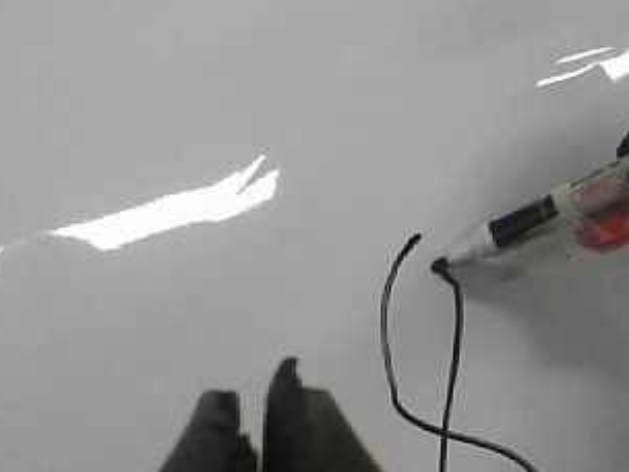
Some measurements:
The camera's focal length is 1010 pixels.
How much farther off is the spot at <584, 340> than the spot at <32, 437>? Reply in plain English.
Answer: 8.7 cm.
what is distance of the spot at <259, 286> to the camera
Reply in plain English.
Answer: It's roughly 41.0 cm from the lens.
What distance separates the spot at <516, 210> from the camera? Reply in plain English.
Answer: Its depth is about 45.4 cm.
